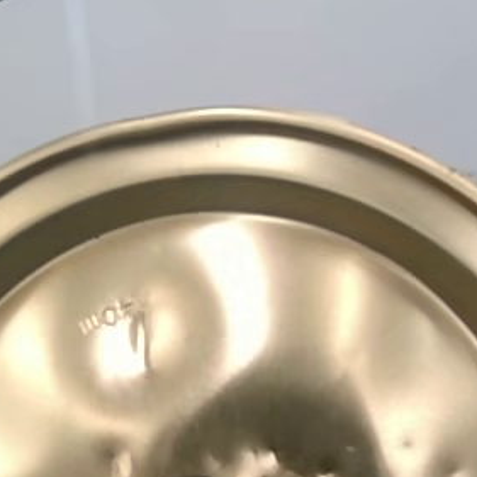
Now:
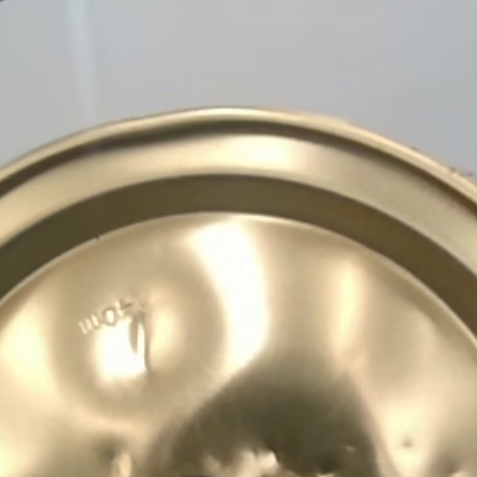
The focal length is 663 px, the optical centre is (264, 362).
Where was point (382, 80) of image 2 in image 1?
[380, 81]
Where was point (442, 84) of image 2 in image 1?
[440, 85]
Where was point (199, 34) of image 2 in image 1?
[197, 35]
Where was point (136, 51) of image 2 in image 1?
[134, 52]
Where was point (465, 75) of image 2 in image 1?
[464, 76]
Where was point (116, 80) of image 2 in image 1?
[113, 81]
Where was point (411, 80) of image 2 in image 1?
[409, 81]
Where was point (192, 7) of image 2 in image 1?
[190, 8]
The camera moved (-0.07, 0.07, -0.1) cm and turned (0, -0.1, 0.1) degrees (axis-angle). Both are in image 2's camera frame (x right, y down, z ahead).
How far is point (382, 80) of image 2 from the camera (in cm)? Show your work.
In image 1: (380, 81)
Lens distortion: small
Without the rotation = (380, 81) rotated by (0, 0.1, -0.1) degrees = (381, 81)
Shift in x = 381 - 382 = -1 px, too small to triangulate
Depth by eye ~ 41.9 cm
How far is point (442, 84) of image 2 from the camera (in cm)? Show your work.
In image 1: (440, 85)
Lens distortion: small
Without the rotation = (440, 85) rotated by (0, 0.1, -0.1) degrees = (441, 85)
Shift in x = 441 - 442 = -1 px, too small to triangulate
Depth by eye ~ 41.3 cm
